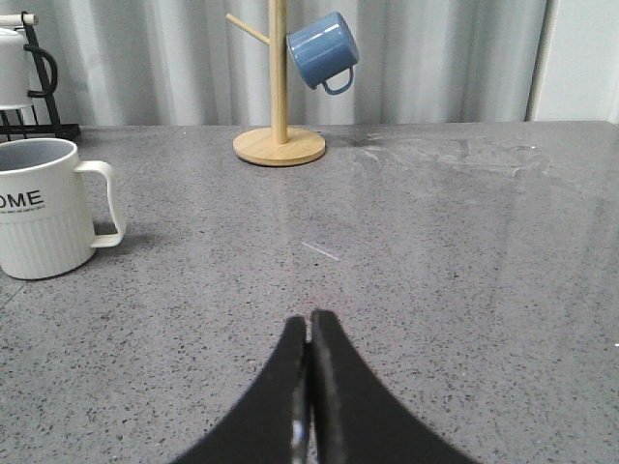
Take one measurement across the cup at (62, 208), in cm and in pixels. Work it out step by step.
Real span ≈ 11.2 cm
Opposite edges: (62, 139), (62, 274)
Span in pixels = 274 - 139 = 135 px
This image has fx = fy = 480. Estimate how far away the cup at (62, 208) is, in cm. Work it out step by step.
Distance = focal length · real span / span in pixels = 480 · 11.2 / 135 = 39.8 cm
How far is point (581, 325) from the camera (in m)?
0.333
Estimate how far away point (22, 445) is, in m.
0.256
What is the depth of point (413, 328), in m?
0.333
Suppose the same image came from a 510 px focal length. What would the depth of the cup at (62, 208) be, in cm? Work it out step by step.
Distance = focal length · real span / span in pixels = 510 · 11.2 / 135 = 42.3 cm
